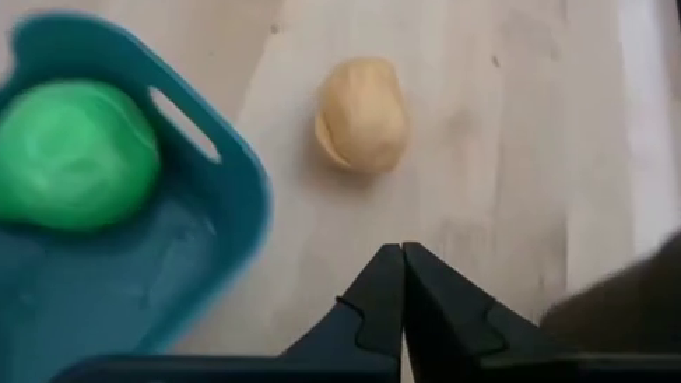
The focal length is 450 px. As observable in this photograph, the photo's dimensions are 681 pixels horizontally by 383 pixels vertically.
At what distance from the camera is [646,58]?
1.068ft

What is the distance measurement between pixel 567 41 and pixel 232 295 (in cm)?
27.4

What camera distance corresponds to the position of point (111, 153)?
15.1cm

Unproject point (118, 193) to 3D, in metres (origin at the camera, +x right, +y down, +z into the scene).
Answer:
(-0.074, 0.001, 0.153)

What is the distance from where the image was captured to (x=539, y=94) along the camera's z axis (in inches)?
10.95

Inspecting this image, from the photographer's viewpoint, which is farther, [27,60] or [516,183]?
[516,183]

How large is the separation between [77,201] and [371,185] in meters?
0.124

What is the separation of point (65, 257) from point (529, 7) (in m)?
0.308

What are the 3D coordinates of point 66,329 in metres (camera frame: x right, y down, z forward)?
(-0.097, 0.049, 0.163)

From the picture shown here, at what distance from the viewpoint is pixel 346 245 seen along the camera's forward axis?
0.681 ft

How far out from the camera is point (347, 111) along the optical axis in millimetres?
193

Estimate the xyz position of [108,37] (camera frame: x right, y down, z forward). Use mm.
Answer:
(-76, -51, 149)

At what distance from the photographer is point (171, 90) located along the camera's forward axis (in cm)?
15.2

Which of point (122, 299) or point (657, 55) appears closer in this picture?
point (122, 299)

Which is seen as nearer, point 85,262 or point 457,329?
point 457,329

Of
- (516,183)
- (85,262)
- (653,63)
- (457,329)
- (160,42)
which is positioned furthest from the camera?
(653,63)

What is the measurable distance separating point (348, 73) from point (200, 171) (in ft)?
0.254

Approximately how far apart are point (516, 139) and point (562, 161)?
0.032 metres

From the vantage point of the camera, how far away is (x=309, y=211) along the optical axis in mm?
208

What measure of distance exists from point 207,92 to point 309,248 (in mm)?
87

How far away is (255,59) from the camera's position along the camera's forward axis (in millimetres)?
227

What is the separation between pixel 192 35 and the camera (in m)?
0.221

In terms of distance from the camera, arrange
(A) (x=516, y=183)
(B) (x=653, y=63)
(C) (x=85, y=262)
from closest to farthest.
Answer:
(C) (x=85, y=262), (A) (x=516, y=183), (B) (x=653, y=63)
